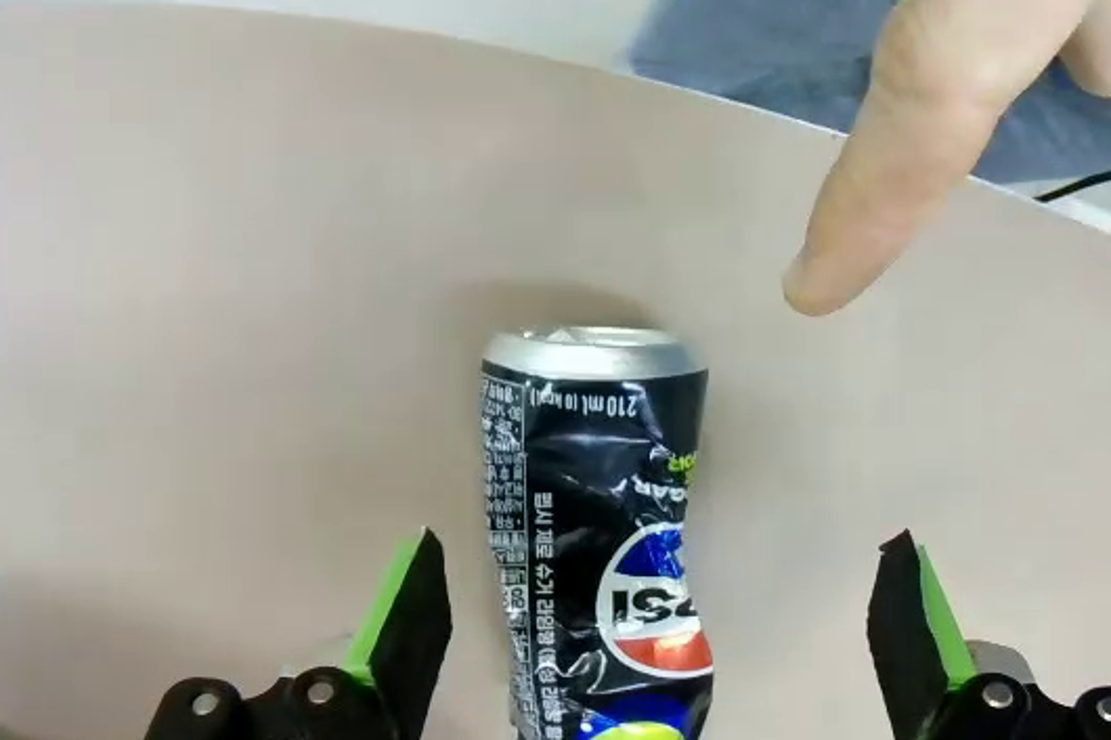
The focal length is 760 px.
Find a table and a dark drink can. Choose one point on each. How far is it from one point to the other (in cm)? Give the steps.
Table: pixel (195, 273), depth ≈ 17.6 cm
Dark drink can: pixel (602, 487), depth ≈ 16.1 cm
Difference in the image plane ≈ 11.8 cm
Depth difference = 17.6 − 16.1 = 1.5 cm
Total distance = √(difference in the image plane² + depth difference²) = √(11.8² + 1.5²) = 11.9 cm
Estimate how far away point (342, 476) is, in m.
0.19
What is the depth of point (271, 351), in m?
0.18
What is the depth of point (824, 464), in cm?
21.7
